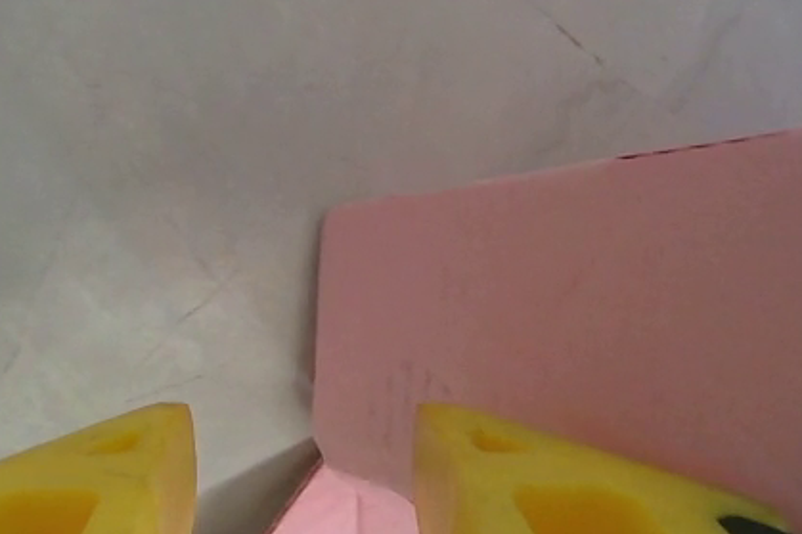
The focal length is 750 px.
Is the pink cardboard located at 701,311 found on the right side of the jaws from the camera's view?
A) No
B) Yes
B) Yes
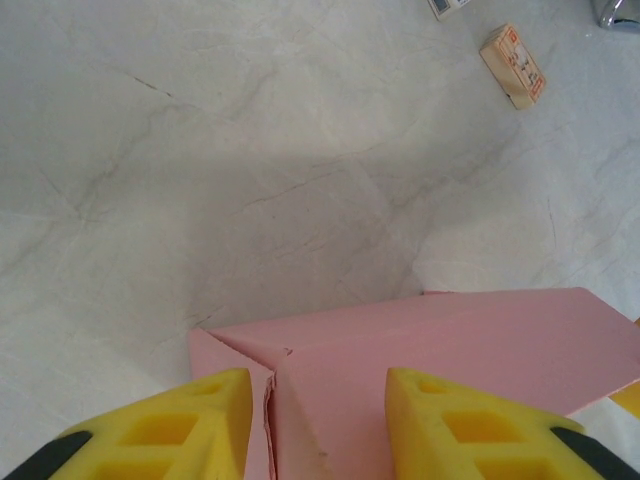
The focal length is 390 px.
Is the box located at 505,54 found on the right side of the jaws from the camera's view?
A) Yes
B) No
A) Yes
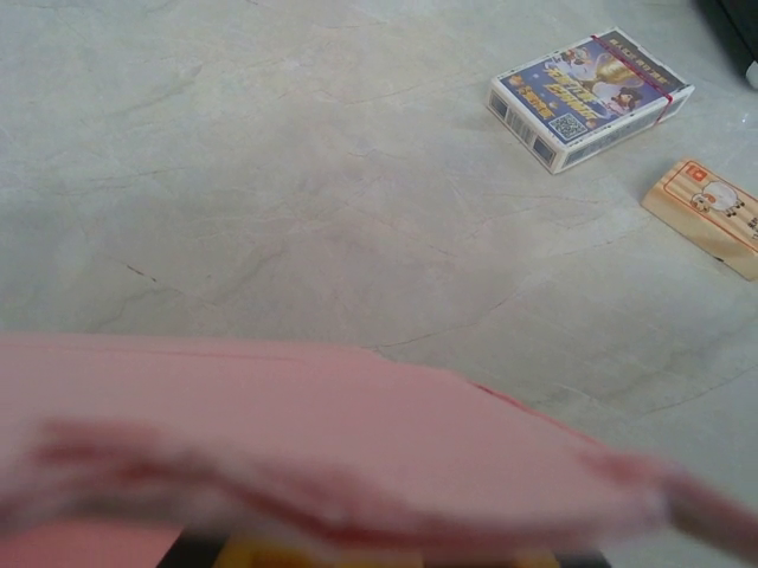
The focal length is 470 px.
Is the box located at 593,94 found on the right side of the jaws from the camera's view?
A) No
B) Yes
B) Yes
